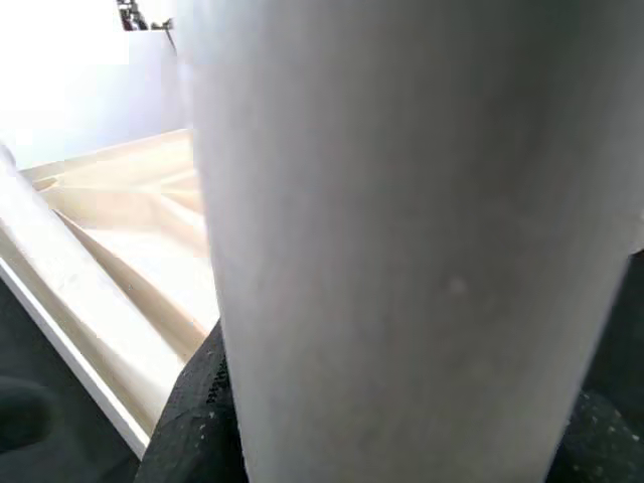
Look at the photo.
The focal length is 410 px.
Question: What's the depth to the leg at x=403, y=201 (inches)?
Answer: 1.8 in

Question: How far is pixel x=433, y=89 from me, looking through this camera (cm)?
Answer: 4.0 cm

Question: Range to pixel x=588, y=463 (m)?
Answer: 0.061 m

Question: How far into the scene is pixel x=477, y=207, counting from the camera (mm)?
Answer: 44 mm

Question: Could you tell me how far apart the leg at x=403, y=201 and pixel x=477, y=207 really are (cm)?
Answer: 0.8 cm

